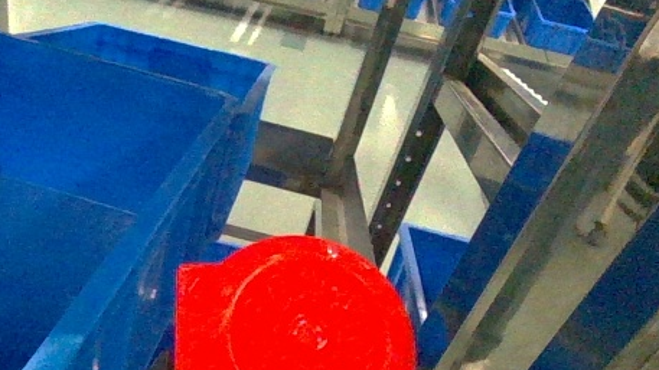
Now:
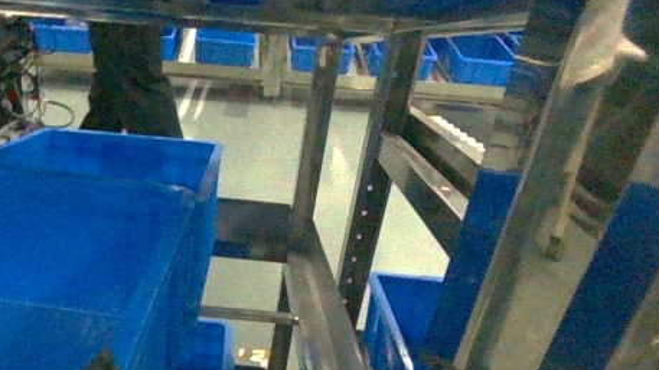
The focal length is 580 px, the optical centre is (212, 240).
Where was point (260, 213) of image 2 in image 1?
[300, 143]
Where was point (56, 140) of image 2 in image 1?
[105, 36]
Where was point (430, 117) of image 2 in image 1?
[498, 67]
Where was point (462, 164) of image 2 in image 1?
[522, 116]
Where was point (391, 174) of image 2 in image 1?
[445, 119]
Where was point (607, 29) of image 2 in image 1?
out of view
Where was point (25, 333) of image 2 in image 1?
[49, 218]
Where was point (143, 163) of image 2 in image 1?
[190, 73]
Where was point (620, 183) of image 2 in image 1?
out of view
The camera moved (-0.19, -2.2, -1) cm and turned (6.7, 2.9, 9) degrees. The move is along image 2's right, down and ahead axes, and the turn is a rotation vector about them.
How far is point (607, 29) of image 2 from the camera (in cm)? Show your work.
Match in image 1: out of view, so can't triangulate
Estimated depth ≈ 17.1 cm
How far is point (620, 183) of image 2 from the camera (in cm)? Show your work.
Match in image 1: out of view, so can't triangulate
Estimated depth ≈ 19.9 cm
